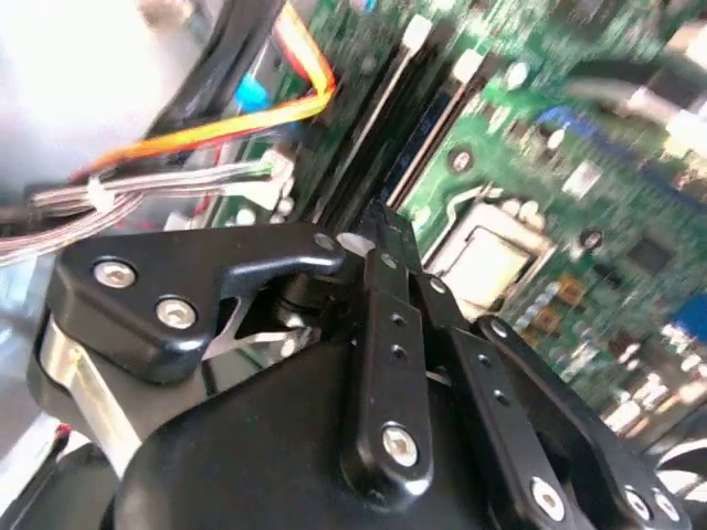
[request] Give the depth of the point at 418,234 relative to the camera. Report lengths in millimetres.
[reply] around 203 mm
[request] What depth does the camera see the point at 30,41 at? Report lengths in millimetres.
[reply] around 184 mm
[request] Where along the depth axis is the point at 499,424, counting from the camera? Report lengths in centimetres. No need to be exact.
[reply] around 8 cm
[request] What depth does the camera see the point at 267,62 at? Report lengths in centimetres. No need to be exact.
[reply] around 18 cm
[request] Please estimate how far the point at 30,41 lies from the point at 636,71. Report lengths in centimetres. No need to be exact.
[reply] around 23 cm
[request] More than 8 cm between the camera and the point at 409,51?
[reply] yep
